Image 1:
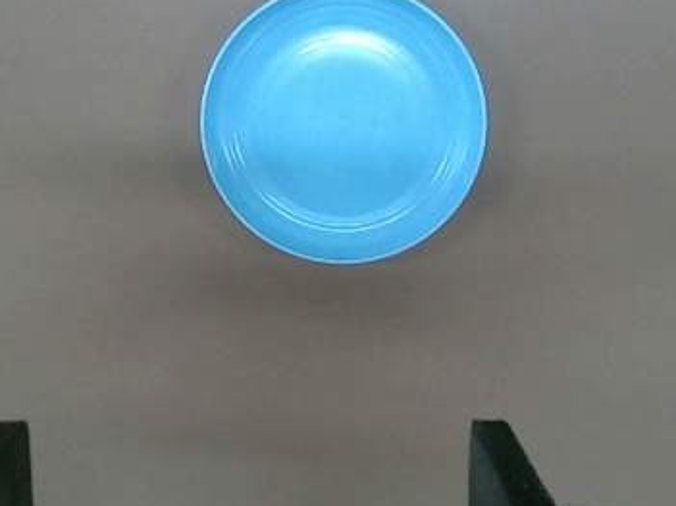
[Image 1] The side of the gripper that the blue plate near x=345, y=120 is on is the right.
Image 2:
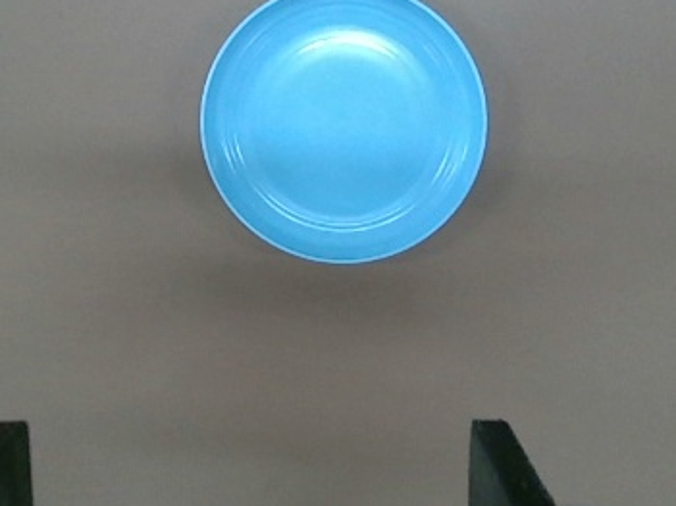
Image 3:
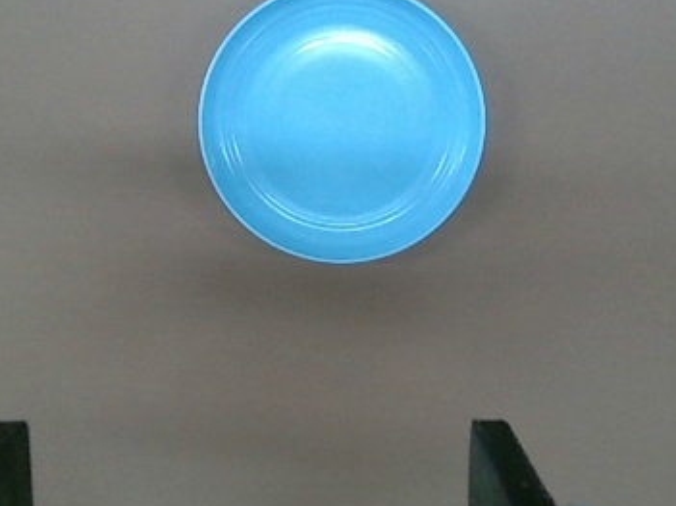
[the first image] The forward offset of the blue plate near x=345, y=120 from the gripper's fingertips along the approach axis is 375 mm.
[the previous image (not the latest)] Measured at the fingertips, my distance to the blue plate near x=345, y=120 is 381 mm.
